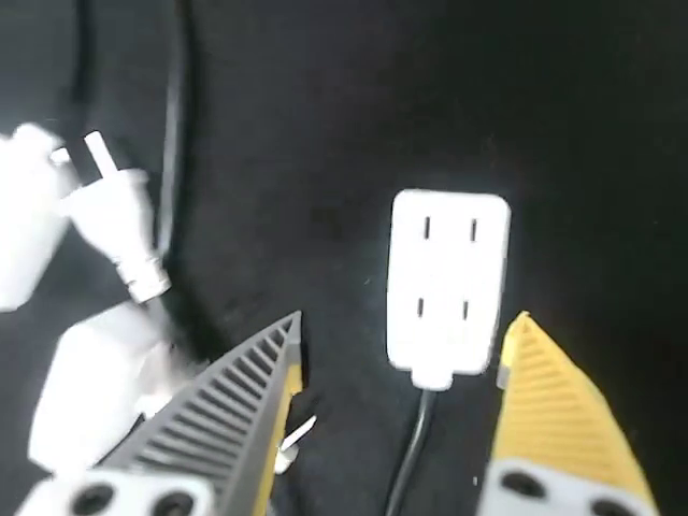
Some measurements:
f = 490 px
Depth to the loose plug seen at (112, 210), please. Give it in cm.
It's 14.4 centimeters away.
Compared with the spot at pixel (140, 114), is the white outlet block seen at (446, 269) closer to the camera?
Yes
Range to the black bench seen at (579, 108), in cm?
13.7 centimeters from the camera.
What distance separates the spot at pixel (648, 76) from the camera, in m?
Its depth is about 0.134 meters.
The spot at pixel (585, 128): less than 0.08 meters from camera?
No
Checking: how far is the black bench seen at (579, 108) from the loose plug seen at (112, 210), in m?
My estimate is 0.137 meters.
